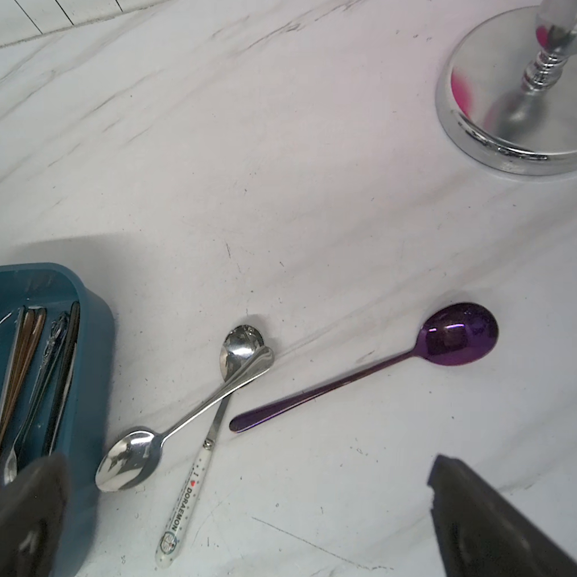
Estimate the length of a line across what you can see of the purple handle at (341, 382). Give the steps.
Physical size ≈ 15.5 cm
Endpoints: (228, 427), (415, 353)
Size in pixels = sqrt((415 - 228)^2 + (427 - 353)^2) = 201 px
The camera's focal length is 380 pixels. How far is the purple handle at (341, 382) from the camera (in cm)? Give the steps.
Distance from the camera = focal length * physical size / size in pixels = 380 * 15.5 / 201 = 29.3 cm
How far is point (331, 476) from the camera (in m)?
0.280
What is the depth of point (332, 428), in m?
0.290
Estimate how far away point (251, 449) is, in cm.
29.9
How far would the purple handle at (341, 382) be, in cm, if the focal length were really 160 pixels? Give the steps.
Distance from the camera = focal length * physical size / size in pixels = 160 * 15.5 / 201 = 12.3 cm
